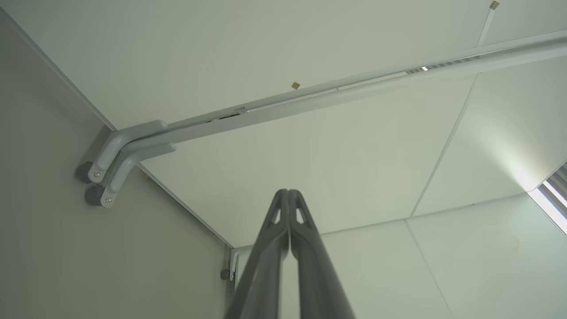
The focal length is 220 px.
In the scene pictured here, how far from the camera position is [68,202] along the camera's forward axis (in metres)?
0.512

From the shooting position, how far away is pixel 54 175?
499 mm

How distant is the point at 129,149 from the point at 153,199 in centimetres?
24.1

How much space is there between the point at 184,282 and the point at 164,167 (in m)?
0.451

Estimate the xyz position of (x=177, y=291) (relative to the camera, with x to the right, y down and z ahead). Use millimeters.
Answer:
(-385, 492, 762)

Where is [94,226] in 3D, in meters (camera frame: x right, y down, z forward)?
(-0.512, 0.191, 0.557)

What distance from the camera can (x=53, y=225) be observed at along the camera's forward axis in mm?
463

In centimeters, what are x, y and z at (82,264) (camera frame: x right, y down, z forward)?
(-49.2, 26.5, 49.3)

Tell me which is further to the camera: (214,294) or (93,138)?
(214,294)

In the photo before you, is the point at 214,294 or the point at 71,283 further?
the point at 214,294

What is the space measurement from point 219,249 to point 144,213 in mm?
487

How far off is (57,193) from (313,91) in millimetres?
675

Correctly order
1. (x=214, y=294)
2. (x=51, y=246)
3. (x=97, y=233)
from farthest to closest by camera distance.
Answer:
(x=214, y=294), (x=97, y=233), (x=51, y=246)

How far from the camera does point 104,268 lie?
54.4 centimetres

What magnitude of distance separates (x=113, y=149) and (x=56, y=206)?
0.665ft

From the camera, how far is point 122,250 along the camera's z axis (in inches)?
24.14

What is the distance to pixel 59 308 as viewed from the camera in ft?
1.369

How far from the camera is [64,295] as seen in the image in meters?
0.435

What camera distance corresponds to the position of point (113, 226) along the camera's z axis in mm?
609

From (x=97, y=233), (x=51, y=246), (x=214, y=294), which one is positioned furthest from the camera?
(x=214, y=294)

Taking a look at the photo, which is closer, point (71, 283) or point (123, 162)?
point (71, 283)

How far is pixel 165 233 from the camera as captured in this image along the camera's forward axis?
797 millimetres

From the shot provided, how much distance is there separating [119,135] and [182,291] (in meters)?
0.596
